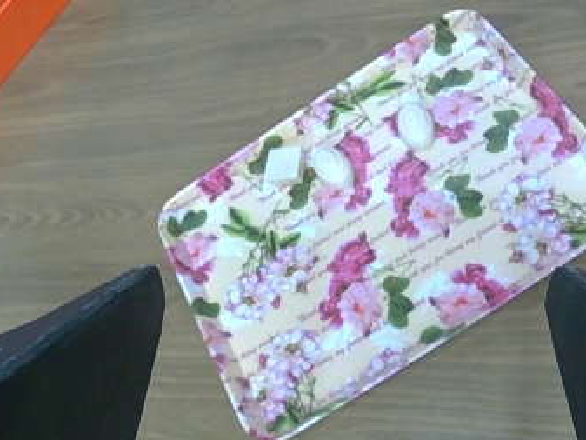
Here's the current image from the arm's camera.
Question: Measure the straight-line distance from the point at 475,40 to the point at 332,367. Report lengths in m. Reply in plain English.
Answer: 0.265 m or so.

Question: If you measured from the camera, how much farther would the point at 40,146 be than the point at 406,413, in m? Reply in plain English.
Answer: About 0.223 m.

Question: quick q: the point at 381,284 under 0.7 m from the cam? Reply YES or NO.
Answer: YES

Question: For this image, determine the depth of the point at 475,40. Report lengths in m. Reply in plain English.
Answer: Looks like 0.507 m.

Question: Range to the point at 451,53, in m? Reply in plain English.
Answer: 0.512 m or so.

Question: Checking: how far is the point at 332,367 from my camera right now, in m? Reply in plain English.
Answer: Somewhere near 0.452 m.

